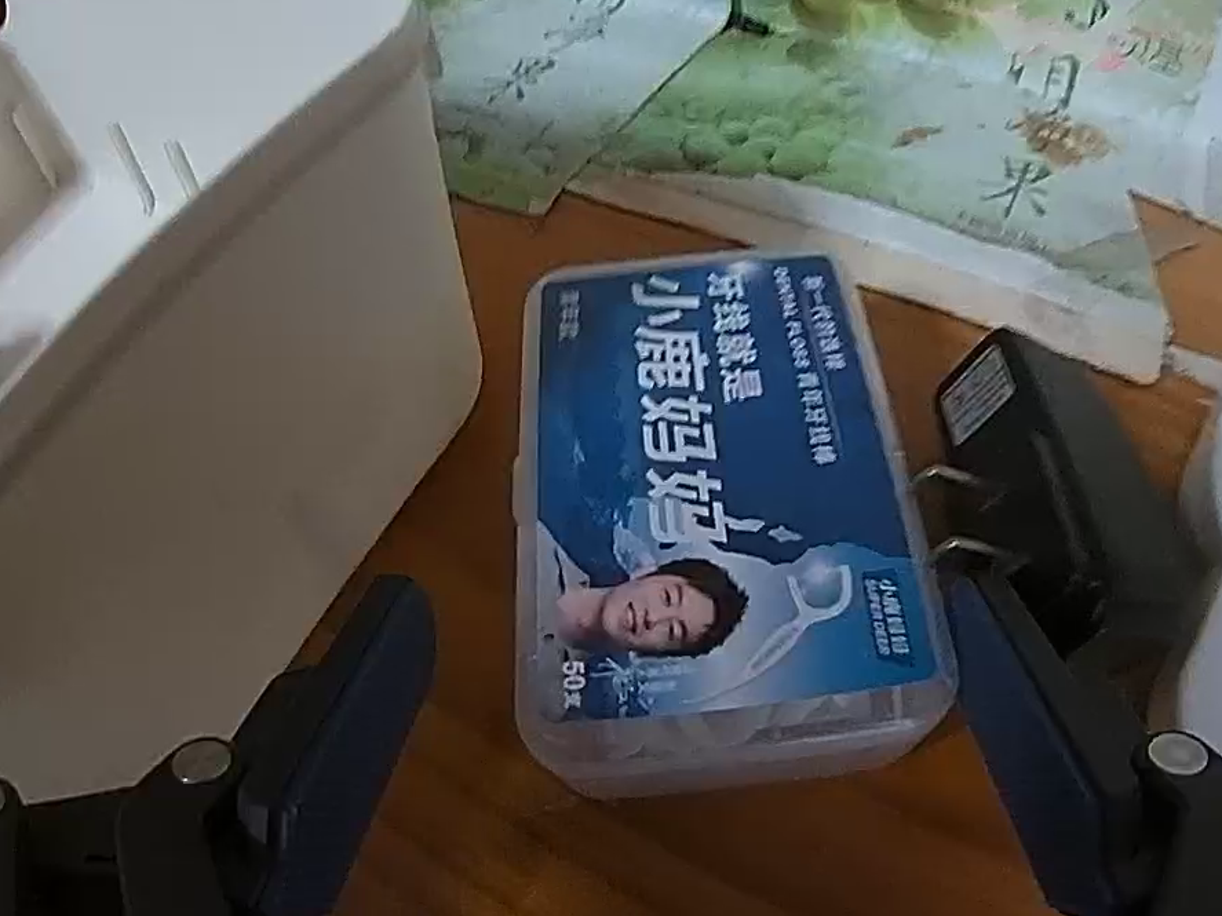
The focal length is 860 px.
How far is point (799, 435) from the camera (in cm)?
12.5
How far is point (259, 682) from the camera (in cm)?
12.7
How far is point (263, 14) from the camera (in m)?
0.137
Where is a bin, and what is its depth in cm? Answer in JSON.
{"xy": [239, 378], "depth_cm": 10.2}
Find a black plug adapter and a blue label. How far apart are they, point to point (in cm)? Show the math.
Black plug adapter: pixel (1050, 474), depth ≈ 11.8 cm
Blue label: pixel (719, 488), depth ≈ 12.0 cm
Difference across the image ≈ 4.9 cm
Depth difference = 12.0 − 11.8 = 0.2 cm
Distance = √(difference across the image² + depth difference²) = √(4.9² + 0.2²) = 4.9 cm
